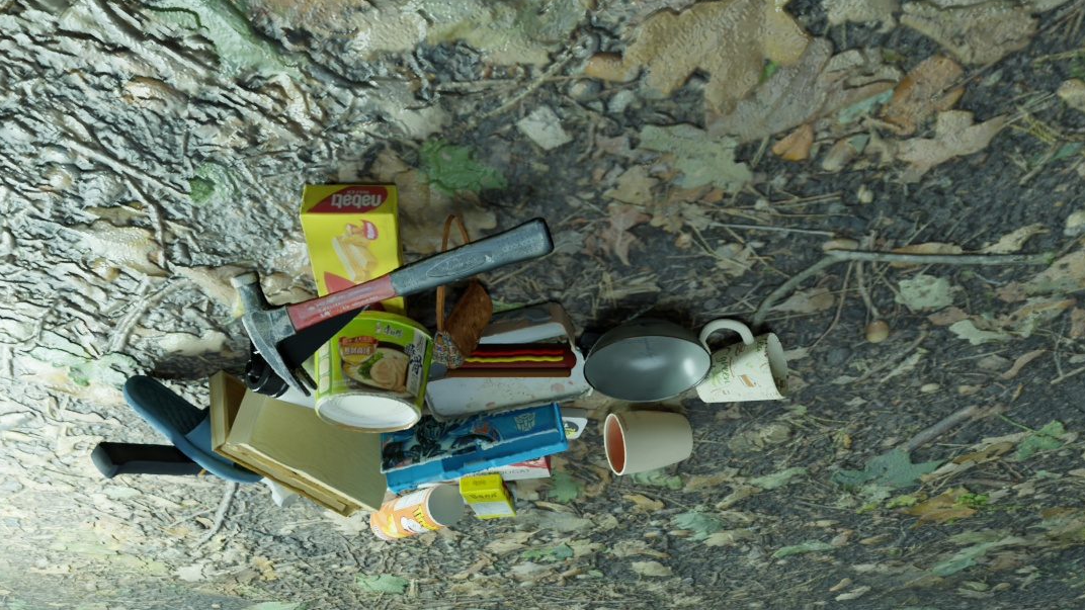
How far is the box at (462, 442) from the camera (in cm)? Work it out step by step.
Opposite edges: (381, 462), (561, 419)
True size across the line of sight: about 24.2 cm
Apparent size = sqrt((561 - 381)^2 + (462 - 419)^2) = 185 px
Focal length: about 930 px
Distance from the camera = focal length * true size / apparent size = 930 * 24.2 / 185 = 121.7 cm
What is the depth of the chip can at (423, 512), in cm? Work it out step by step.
Opposite edges: (370, 526), (464, 500)
True size across the line of sight: about 15.2 cm
Apparent size = sqrt((464 - 370)^2 + (526 - 500)^2) = 98 px
Distance from the camera = focal length * true size / apparent size = 930 * 15.2 / 98 = 144.2 cm
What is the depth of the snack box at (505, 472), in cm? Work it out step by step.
Opposite edges: (389, 488), (550, 471)
True size across the line of sight: about 24.0 cm
Apparent size = sqrt((550 - 389)^2 + (488 - 471)^2) = 162 px
Distance from the camera = focal length * true size / apparent size = 930 * 24.0 / 162 = 137.8 cm
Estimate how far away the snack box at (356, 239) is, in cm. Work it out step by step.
Opposite edges: (325, 184), (325, 295)
True size across the line of sight: about 11.8 cm
Apparent size = 295 - 184 = 111 px
Distance from the camera = focal length * true size / apparent size = 930 * 11.8 / 111 = 98.9 cm
